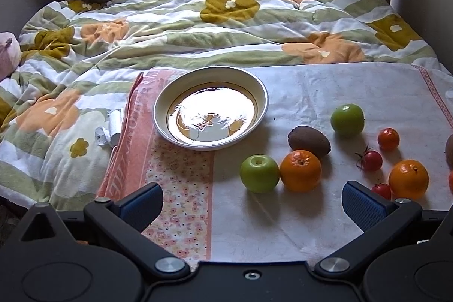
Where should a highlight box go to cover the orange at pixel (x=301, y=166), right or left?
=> Right
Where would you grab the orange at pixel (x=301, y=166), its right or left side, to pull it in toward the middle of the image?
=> Left
